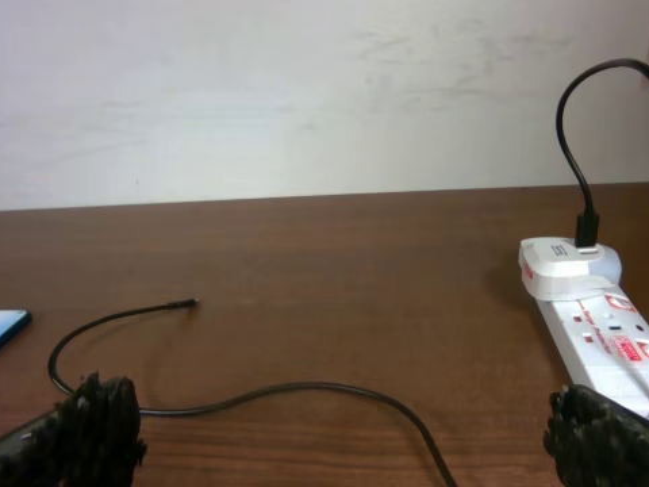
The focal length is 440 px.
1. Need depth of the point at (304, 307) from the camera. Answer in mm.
411 millimetres.
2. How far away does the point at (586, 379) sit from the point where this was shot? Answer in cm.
28 centimetres.
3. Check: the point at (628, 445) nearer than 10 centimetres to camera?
Yes.
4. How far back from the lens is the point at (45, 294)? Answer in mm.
479 millimetres.
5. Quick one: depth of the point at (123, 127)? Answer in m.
0.62 metres.
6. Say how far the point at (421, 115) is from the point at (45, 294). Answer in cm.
48 centimetres.
